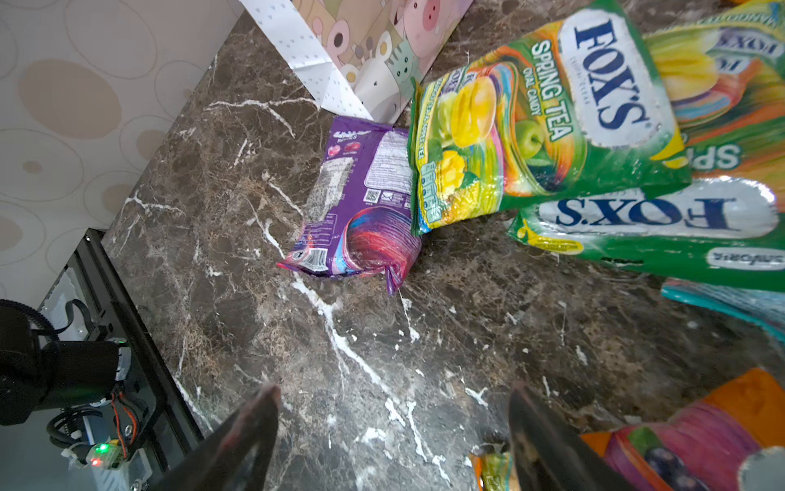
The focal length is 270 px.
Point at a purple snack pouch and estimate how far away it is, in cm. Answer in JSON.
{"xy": [355, 237], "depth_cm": 20.8}
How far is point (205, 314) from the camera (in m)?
0.308
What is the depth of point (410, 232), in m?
0.195
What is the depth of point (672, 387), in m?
0.146
